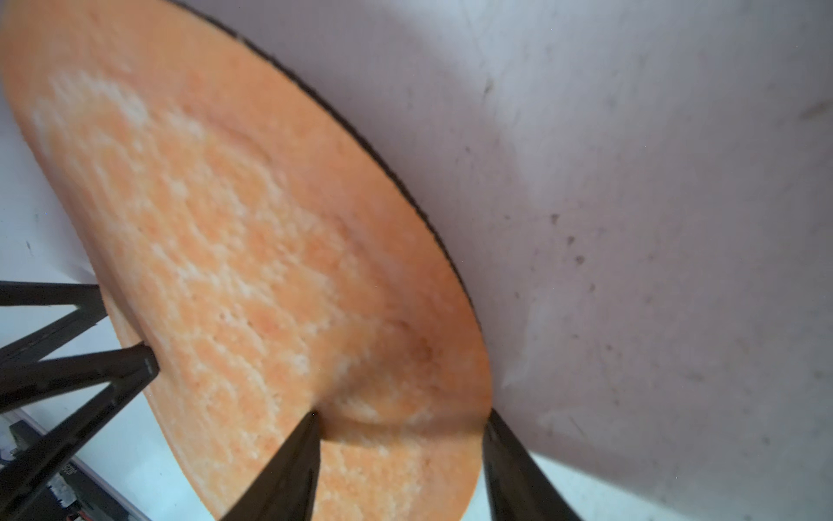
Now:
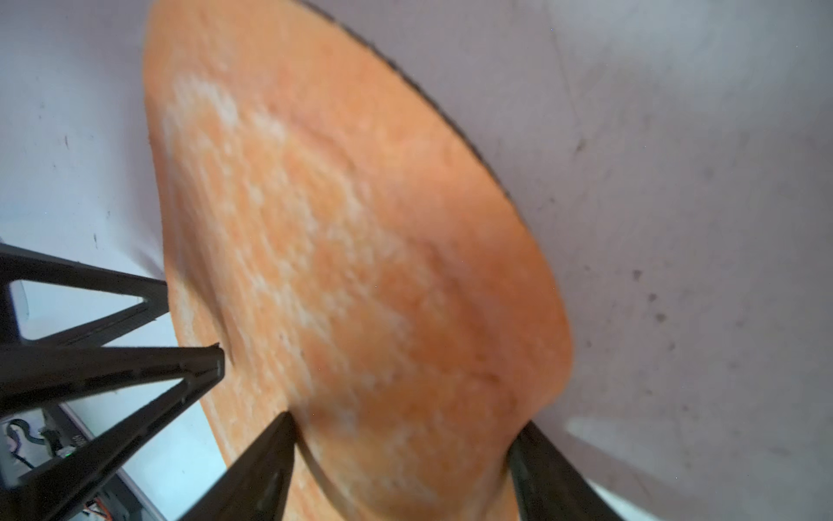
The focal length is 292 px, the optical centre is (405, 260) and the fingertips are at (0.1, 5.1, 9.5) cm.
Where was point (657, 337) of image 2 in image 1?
[578, 280]
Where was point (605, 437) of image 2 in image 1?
[540, 386]
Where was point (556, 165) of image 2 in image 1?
[467, 110]
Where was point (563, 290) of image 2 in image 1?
[487, 243]
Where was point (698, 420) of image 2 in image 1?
[622, 357]
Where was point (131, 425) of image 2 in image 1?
[59, 434]
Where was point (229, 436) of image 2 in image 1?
[175, 438]
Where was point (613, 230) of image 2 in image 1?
[528, 174]
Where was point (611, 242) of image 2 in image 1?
[527, 187]
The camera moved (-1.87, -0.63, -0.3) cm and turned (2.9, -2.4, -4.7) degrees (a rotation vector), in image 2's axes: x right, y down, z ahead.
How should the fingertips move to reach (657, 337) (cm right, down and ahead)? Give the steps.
In image 1: (578, 280)
Lens distortion: small
Corrected for the turn = (578, 280) rotated by (-2.9, 2.4, 4.7) degrees = (593, 311)
Disparity in x = 593 - 657 = -64 px
Pixels from centre = 593 - 405 = 188 px
Depth = (focal length × move right - pixels from centre × move ahead) / disparity = (292 × (-1.87) - 188 × (-0.3)) / (-64) = (-546.04 - (-56.4)) / (-64) = -489.64 / (-64) = 7.7 cm
Right of the camera = (x - centre x) × depth / focal length = (657 - 405) × 7.7 / 292 = 6.6 cm
Down from the camera = (y - centre y) × depth / focal length = (337 - 260) × 7.7 / 292 = 2.0 cm
Offset = (right, down, depth) - fingertips = (6.6, 2.0, 7.7) - (0.1, 5.1, 9.5) = (6.5, -3.1, -1.8) cm
Between the fingers? no
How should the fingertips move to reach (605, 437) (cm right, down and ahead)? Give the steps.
In image 1: (540, 386)
Lens distortion: small
Corrected for the turn = (540, 386) rotated by (-2.9, 2.4, 4.7) degrees = (547, 418)
Disparity in x = 547 - 605 = -58 px
Pixels from centre = 547 - 405 = 142 px
Depth = (focal length × move right - pixels from centre × move ahead) / disparity = (292 × (-1.87) - 142 × (-0.3)) / (-58) = (-546.04 - (-42.6)) / (-58) = -503.44 / (-58) = 8.7 cm
Right of the camera ≈ 6.0 cm
Down from the camera ≈ 4.9 cm
Offset = (right, down, depth) - fingertips = (6.0, 4.9, 8.7) - (0.1, 5.1, 9.5) = (5.9, -0.2, -0.8) cm
Between the fingers? no
